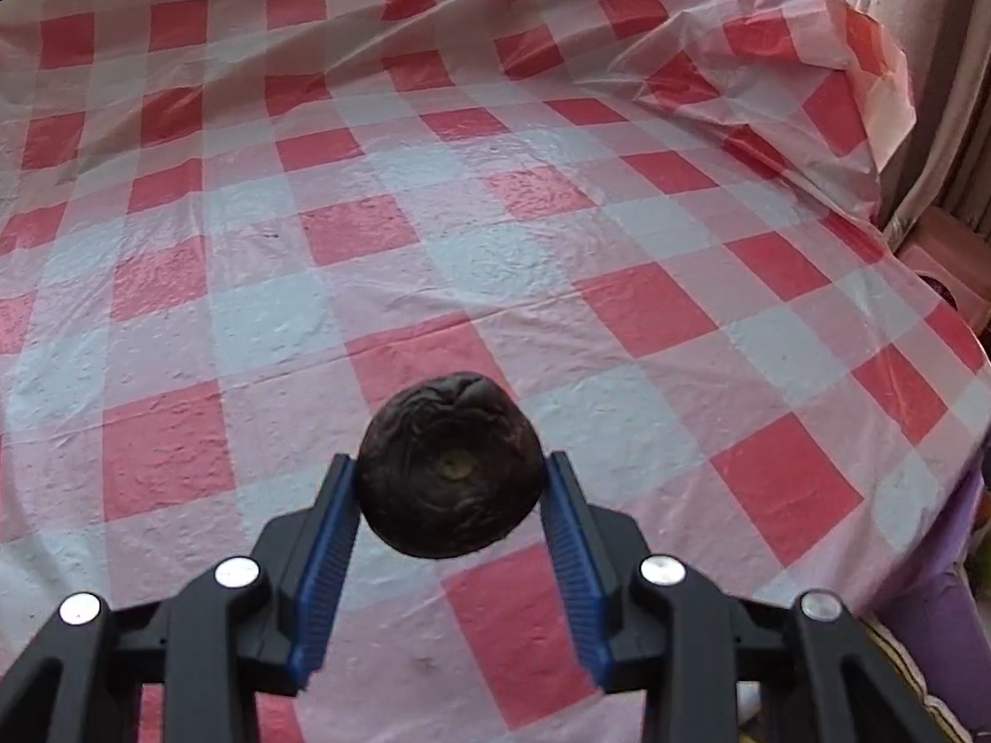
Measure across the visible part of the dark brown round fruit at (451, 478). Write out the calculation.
True size ≈ 3.8 cm
Edge pixels: (417, 384), (477, 550)
Size in the image = √((477 − 417)² + (550 − 384)²) = 177 px
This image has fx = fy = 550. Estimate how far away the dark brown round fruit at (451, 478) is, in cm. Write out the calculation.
Depth = focal length × true size / size in the image = 550 × 3.8 / 177 = 11.8 cm
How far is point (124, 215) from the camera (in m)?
0.306
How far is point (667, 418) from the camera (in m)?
0.206
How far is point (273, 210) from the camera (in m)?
0.303
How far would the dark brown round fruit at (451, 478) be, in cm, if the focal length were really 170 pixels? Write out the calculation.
Depth = focal length × true size / size in the image = 170 × 3.8 / 177 = 3.6 cm
